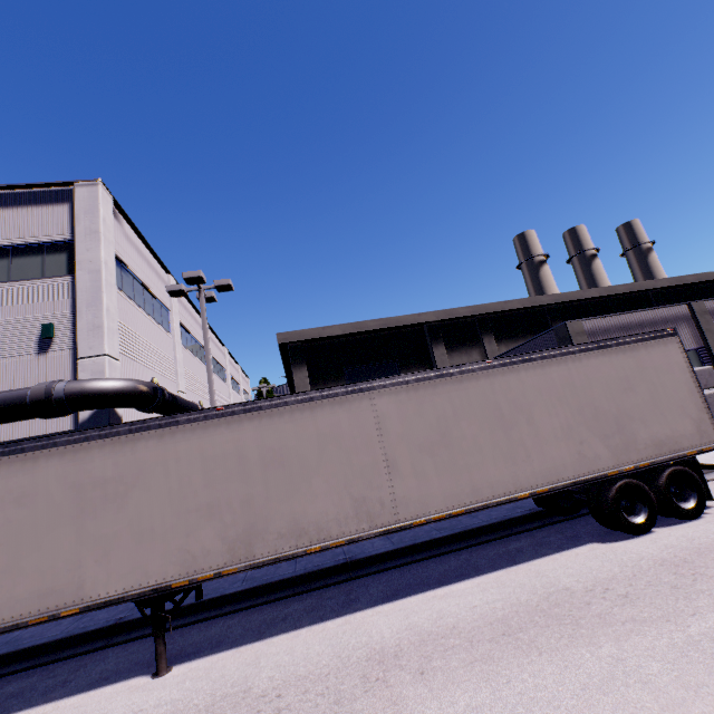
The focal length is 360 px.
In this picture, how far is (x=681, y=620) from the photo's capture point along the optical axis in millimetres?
4457

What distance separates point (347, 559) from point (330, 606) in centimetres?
173

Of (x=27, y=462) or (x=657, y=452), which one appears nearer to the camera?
(x=27, y=462)

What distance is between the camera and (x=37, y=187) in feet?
47.0

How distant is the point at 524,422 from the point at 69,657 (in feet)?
33.2

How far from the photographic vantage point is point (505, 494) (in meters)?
6.97

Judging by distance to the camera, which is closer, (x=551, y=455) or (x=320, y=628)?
(x=320, y=628)

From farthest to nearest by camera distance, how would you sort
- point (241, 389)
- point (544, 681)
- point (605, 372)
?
point (241, 389) → point (605, 372) → point (544, 681)

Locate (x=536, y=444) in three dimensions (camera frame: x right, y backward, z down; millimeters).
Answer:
(3670, -7316, 1795)

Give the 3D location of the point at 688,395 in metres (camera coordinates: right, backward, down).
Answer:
(7.55, -8.12, 0.88)

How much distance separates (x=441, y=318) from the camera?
84.6 feet

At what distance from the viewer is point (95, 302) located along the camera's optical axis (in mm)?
13328

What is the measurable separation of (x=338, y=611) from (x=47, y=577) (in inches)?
189

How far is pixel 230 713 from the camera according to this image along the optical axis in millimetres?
4457

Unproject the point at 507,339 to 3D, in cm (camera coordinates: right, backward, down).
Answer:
(1131, -2691, -130)

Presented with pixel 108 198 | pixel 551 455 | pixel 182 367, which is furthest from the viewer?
pixel 182 367

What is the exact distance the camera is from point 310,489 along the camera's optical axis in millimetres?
6500

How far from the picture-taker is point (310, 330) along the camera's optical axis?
24.2m

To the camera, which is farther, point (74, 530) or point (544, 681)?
point (74, 530)

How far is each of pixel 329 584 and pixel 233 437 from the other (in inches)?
162

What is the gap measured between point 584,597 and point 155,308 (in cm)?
2127

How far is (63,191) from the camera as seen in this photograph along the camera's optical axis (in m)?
14.5

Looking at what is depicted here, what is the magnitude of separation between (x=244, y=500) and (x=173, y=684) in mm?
2670
